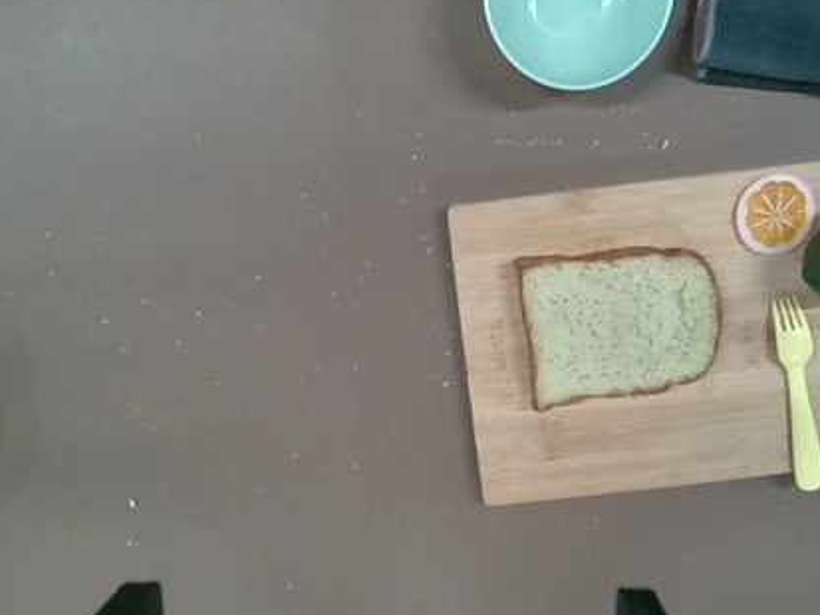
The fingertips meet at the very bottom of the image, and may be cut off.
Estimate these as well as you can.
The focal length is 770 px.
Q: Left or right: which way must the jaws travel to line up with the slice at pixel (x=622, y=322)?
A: right
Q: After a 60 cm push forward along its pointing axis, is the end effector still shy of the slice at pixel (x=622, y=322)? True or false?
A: false
